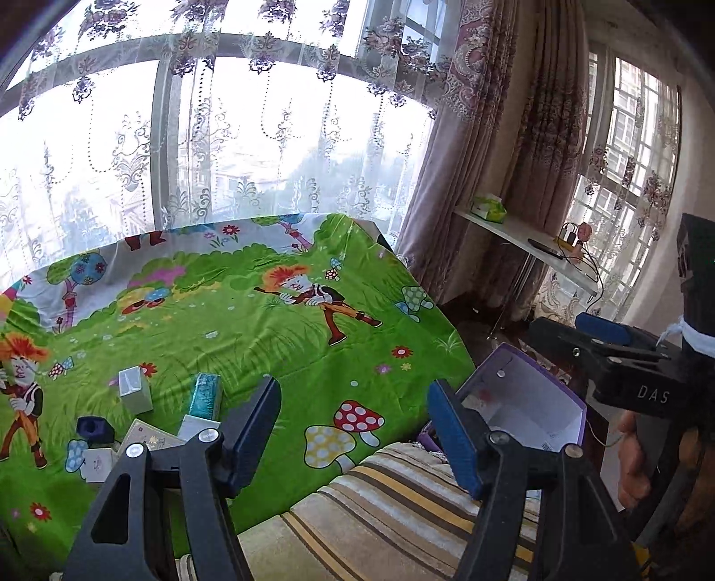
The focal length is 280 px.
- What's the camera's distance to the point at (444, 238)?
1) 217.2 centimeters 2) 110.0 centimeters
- 2) 110.0 centimeters
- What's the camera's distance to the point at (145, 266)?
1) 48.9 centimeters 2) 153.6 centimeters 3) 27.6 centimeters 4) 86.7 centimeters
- 1) 48.9 centimeters
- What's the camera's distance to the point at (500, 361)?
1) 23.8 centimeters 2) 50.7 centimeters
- 2) 50.7 centimeters
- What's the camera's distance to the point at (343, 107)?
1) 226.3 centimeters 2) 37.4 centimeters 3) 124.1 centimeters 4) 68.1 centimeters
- 4) 68.1 centimeters
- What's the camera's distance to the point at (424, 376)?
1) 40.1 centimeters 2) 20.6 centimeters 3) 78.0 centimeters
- 1) 40.1 centimeters
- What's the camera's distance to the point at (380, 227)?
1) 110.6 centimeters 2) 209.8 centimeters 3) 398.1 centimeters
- 1) 110.6 centimeters
